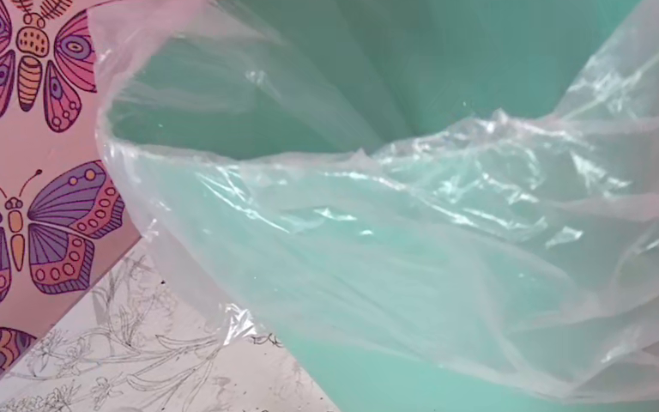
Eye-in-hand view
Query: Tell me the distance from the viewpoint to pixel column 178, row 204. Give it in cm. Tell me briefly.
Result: Maybe 19.2 centimetres.
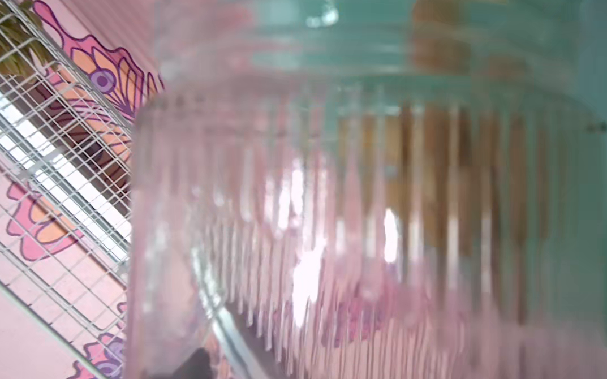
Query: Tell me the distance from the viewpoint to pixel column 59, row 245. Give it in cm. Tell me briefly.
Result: Maybe 39.2 centimetres.
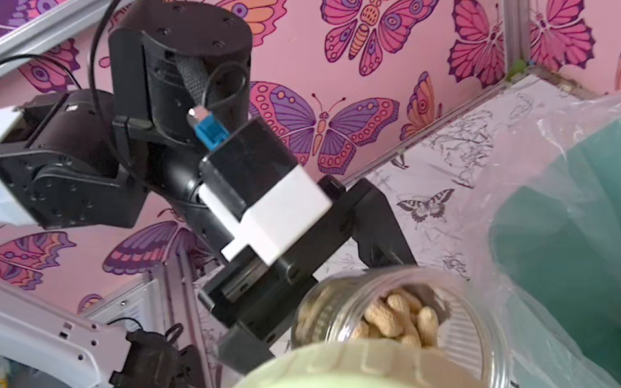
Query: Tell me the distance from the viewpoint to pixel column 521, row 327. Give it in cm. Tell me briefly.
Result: Maybe 22.9 centimetres.
